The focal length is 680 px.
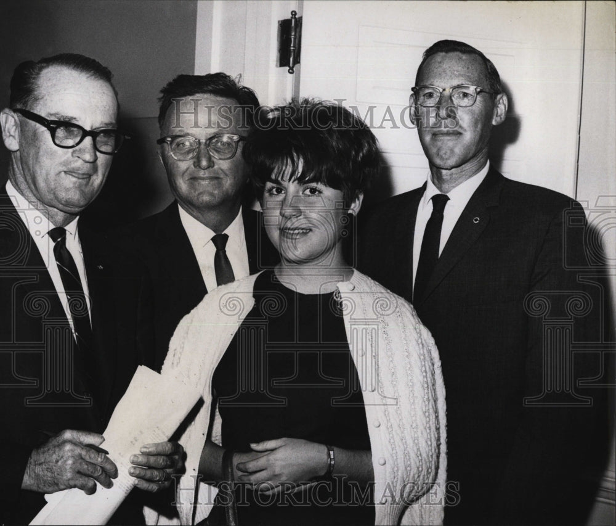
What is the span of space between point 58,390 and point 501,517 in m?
0.97

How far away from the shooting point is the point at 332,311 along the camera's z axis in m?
1.43

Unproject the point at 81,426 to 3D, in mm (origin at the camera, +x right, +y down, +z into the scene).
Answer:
(-456, 329, 1375)

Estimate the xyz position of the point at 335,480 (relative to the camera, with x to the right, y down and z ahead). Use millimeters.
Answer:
(55, 436, 1368)

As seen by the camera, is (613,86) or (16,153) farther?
(613,86)

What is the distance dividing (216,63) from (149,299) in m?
0.64

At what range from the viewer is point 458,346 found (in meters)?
1.48

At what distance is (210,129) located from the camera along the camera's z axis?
1500 millimetres

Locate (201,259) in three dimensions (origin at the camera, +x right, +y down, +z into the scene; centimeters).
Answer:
(-24, -1, 154)

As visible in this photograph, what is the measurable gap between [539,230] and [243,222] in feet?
2.15

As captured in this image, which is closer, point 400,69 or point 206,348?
point 206,348

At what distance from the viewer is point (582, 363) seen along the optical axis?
1.55 m

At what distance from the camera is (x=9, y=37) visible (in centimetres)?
144

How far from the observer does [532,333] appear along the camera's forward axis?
150cm

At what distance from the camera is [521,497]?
1.47 m

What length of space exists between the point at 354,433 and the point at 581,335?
1.89ft

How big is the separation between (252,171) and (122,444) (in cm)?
62

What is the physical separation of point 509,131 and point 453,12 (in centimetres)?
34

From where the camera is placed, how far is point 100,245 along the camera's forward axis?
1.46 m

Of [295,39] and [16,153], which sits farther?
[295,39]

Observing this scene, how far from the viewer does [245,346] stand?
1.44 metres
